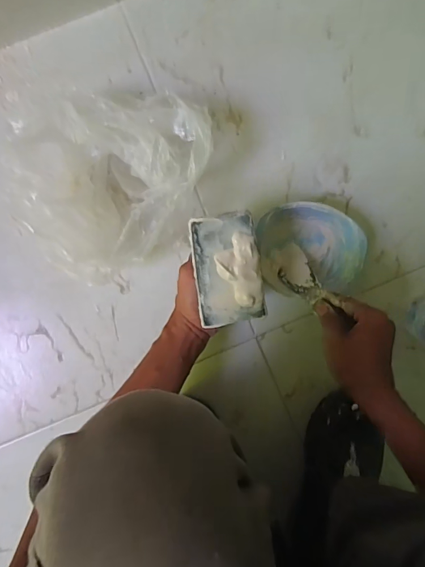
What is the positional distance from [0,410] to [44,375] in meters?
0.08

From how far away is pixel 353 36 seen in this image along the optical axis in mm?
546

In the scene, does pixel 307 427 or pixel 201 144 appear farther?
pixel 307 427

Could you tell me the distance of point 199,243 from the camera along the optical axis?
1.459 feet

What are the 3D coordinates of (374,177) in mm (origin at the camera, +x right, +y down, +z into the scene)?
(228, -150, 569)

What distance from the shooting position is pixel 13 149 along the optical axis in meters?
0.43

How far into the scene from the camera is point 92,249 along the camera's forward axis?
0.48 meters

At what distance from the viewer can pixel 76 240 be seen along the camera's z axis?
476 millimetres

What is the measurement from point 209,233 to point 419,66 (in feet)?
1.29

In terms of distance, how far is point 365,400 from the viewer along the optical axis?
1.426ft

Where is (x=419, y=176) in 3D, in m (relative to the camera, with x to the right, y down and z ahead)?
(0.294, -0.152, 0.573)

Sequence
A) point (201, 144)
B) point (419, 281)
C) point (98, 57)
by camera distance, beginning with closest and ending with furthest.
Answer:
point (201, 144)
point (98, 57)
point (419, 281)

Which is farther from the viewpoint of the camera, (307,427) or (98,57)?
(307,427)

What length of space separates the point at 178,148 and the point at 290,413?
0.40m

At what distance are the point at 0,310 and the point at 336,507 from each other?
486 mm

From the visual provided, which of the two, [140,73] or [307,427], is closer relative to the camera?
[140,73]

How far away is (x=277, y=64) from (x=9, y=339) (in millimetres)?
523

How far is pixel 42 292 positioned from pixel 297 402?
0.39 m

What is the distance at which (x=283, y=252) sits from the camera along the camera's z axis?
1.840ft

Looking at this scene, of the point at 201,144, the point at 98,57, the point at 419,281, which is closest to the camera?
the point at 201,144

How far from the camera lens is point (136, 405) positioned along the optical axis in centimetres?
21.0

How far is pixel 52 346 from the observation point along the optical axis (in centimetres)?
56.4

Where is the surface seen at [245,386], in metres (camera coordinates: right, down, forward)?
(0.047, 0.148, 0.587)
